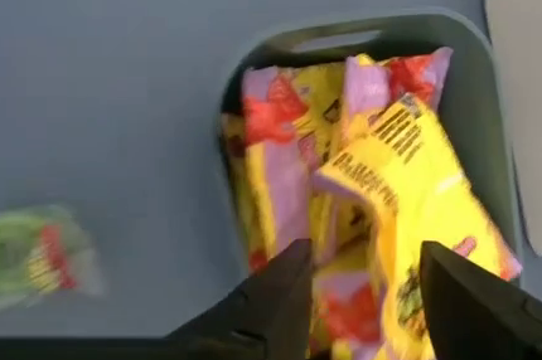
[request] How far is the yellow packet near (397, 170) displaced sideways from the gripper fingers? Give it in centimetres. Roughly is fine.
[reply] Right by 1 centimetre
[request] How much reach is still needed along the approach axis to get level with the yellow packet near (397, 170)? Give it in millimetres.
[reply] Approx. 29 millimetres
